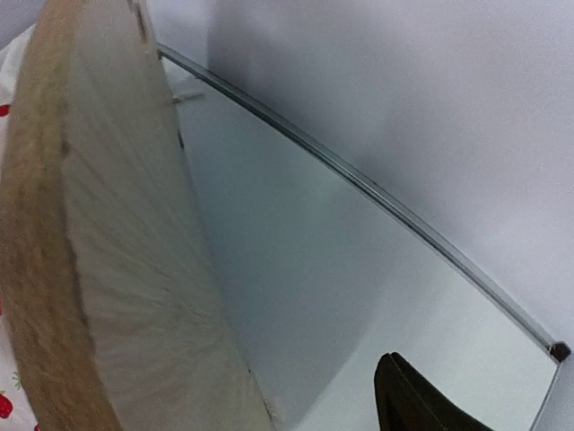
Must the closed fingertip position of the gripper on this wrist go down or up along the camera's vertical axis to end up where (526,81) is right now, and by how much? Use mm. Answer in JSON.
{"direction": "up", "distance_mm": 143}

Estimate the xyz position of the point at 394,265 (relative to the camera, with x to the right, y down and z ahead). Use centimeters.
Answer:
(11.8, 5.1, 30.5)

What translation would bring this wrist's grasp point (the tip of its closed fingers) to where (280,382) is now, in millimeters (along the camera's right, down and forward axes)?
(0, 100, 162)

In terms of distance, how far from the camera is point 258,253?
0.298m

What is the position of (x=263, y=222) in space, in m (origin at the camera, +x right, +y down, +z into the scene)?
(-0.017, 0.006, 0.309)

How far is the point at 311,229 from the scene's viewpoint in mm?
311

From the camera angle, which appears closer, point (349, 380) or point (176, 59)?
point (349, 380)

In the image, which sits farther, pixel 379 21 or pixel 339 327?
pixel 339 327

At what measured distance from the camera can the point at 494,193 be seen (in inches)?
9.31

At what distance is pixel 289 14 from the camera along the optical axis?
0.242m

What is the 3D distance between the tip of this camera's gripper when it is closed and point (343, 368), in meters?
0.203

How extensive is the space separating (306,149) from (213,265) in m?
0.167

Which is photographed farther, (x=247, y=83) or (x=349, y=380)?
(x=247, y=83)

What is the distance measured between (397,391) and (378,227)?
0.253 meters

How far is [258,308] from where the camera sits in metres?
0.279

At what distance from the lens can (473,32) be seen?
15.3 centimetres

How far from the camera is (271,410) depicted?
9.67 inches

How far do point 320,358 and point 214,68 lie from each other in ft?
1.189

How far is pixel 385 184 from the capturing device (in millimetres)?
330

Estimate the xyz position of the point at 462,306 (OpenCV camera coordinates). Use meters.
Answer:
(0.203, 0.101, 0.293)

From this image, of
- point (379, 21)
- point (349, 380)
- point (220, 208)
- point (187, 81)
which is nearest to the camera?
point (379, 21)

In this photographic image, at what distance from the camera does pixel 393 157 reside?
0.297 m

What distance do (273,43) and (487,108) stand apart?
21.0 centimetres

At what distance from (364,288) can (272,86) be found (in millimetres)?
242

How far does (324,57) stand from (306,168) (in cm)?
12.3

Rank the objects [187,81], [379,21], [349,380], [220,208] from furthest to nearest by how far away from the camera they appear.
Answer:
[187,81]
[220,208]
[349,380]
[379,21]

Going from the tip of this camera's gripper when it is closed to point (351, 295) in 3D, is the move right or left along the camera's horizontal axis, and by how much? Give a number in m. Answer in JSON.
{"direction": "right", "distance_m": 0.070}
